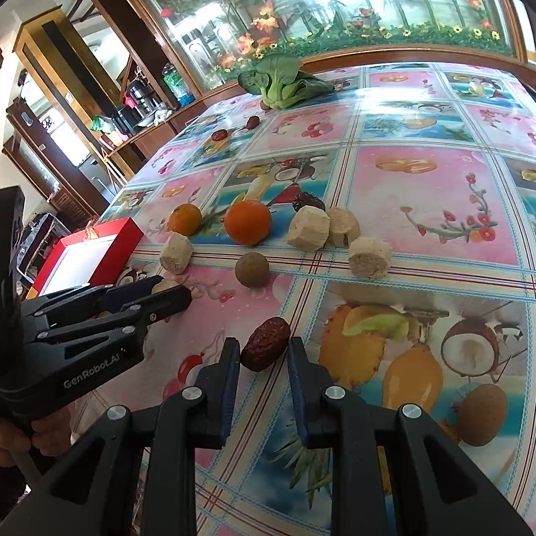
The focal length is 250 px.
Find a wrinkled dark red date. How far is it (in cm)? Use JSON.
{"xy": [265, 349], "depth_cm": 11.2}
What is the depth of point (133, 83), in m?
1.231
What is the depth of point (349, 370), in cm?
10.9
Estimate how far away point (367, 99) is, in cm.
27.2
